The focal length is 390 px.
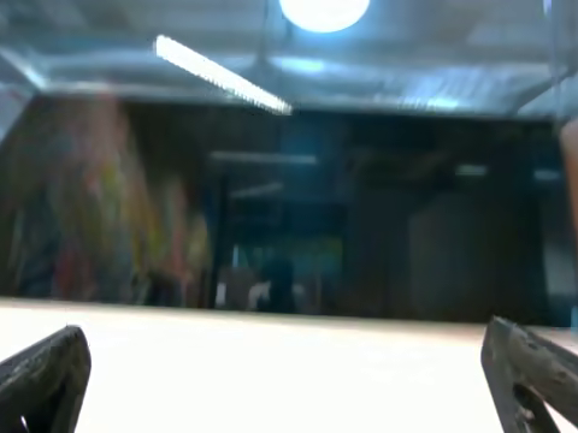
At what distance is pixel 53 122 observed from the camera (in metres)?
2.013

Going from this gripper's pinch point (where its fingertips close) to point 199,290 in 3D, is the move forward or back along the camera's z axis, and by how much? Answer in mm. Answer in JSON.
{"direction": "forward", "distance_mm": 1759}

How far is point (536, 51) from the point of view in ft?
8.209

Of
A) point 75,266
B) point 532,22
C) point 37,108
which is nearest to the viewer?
point 75,266

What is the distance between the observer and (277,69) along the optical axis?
8.286ft

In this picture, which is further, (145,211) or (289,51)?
(289,51)

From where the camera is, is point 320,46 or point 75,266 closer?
point 75,266

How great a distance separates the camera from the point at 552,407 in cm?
7.4

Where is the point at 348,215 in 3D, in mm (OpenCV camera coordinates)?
(296, -3, 1957)

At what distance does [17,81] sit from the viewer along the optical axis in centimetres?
206.4

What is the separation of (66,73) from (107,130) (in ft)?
2.826

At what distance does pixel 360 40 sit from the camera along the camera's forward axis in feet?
8.151

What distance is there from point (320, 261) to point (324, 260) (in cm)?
1.9

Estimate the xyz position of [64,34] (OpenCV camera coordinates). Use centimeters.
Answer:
(-148.8, -121.0, 252.1)

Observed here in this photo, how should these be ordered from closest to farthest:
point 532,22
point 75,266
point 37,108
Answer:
point 75,266
point 37,108
point 532,22

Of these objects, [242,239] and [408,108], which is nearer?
[242,239]

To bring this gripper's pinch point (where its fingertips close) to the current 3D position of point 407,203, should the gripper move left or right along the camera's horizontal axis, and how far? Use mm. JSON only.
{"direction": "right", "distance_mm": 595}

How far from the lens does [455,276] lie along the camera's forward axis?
1.885 metres

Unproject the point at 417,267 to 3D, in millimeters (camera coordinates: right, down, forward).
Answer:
(616, 246, 1895)

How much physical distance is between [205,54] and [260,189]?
1.134 m

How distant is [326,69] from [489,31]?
1.043 meters

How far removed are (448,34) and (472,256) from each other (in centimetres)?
146.8

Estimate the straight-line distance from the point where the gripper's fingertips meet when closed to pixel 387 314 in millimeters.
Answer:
1854

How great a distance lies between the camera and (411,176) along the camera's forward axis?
6.573 feet

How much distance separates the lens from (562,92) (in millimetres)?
2508

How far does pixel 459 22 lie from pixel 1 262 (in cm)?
292.1

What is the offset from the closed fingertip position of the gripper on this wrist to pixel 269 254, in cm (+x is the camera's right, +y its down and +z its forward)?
(-9.4, 15.0, 181.2)
